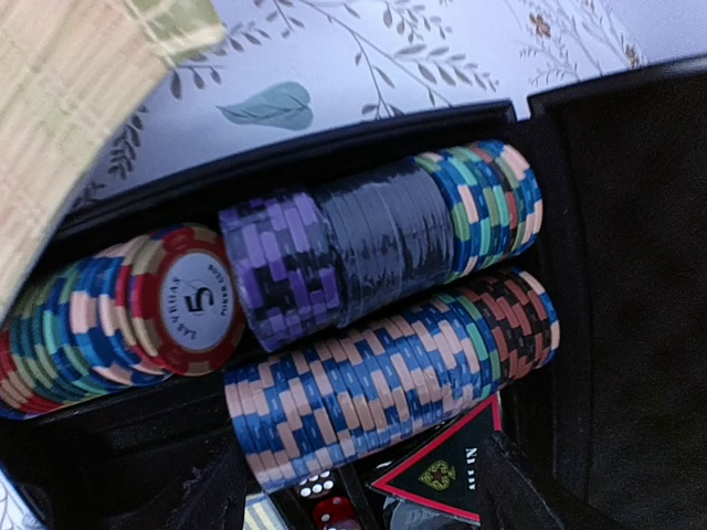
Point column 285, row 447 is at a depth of 8.7 cm.
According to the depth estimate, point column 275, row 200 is 8.9 cm from the camera.
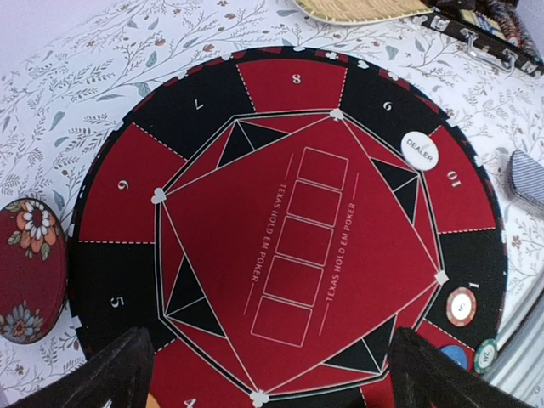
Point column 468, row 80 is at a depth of 33.4 cm.
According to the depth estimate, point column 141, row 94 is 30.6 cm from the camera.
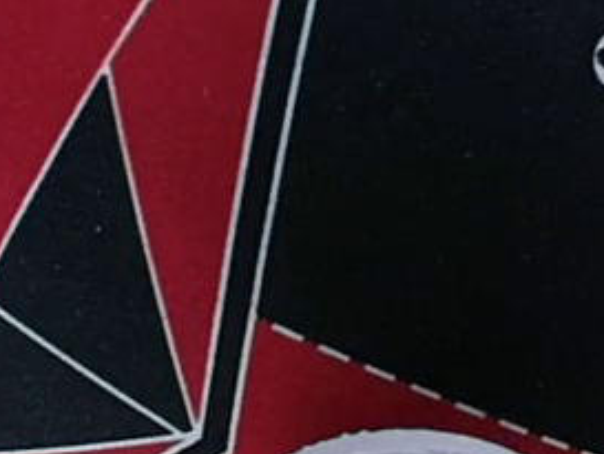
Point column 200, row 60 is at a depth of 10.7 cm.
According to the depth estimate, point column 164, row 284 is 11.3 cm from the camera.
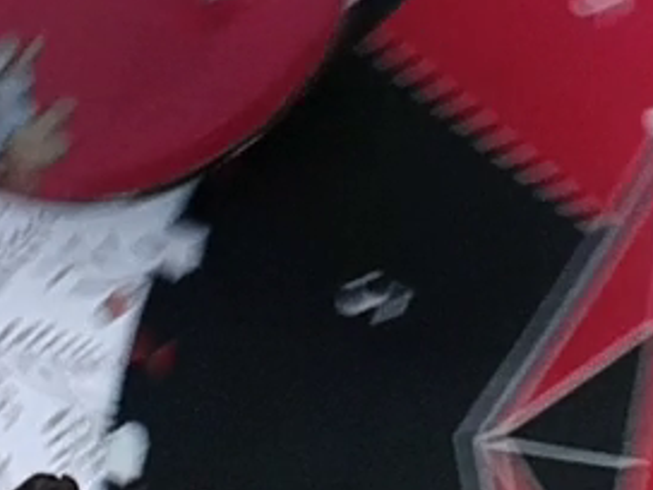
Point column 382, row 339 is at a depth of 22.1 cm.
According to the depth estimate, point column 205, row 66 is 22.8 cm from the camera.
